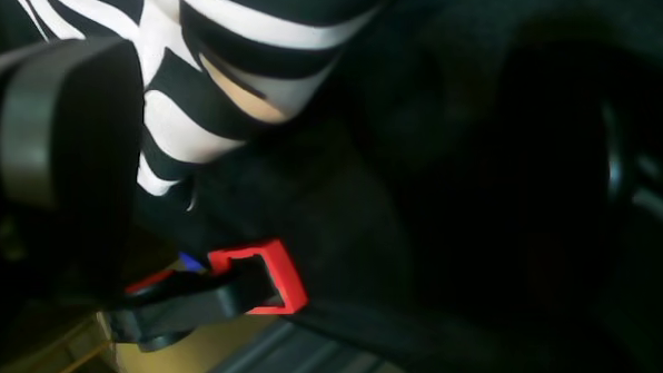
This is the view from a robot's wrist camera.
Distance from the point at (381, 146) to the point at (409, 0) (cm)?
About 4.3 centimetres
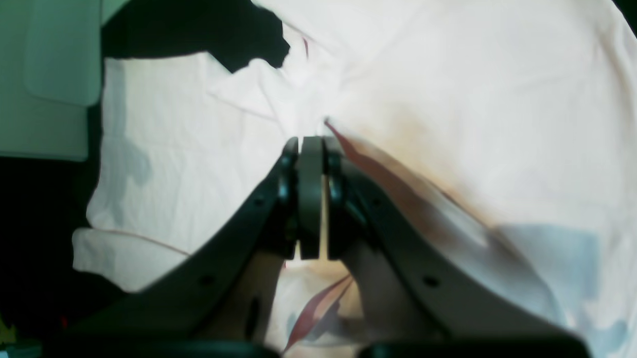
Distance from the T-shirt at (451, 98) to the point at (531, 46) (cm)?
About 4.8 centimetres
